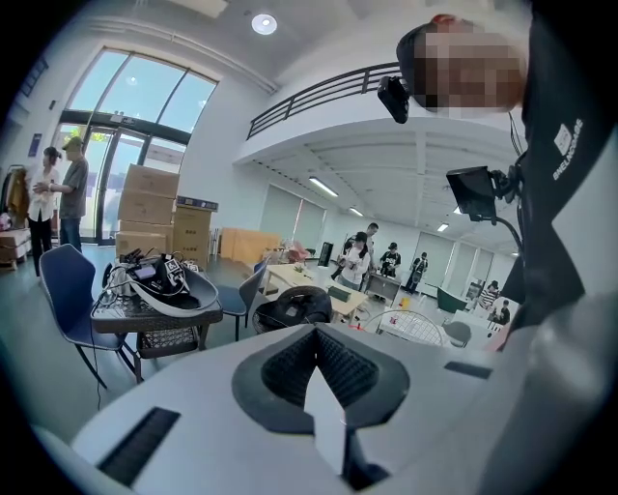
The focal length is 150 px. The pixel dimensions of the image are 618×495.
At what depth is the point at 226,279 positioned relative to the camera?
7.625 ft

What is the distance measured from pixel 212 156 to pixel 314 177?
241.9cm

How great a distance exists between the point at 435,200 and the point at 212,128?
5.35 metres

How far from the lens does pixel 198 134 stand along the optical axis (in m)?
2.23

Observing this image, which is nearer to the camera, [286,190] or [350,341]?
[350,341]

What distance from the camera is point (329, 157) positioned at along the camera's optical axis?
8.284 feet

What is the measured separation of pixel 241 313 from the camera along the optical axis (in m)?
0.93

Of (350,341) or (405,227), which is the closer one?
(350,341)

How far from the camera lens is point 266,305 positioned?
3.627ft

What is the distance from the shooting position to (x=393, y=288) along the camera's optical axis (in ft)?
10.76

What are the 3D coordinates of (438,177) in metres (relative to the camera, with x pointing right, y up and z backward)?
(2.018, 1.112, -1.710)

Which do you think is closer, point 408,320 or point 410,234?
point 408,320

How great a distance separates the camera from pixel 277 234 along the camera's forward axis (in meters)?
4.75

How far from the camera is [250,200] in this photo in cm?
371.5

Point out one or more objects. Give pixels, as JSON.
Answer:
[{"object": "railed mezzanine", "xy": [318, 91]}]

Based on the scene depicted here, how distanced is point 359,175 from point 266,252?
3344 mm

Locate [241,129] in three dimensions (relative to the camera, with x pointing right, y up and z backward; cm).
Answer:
(-172.6, 300.1, -285.9)

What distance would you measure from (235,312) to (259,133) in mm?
3244
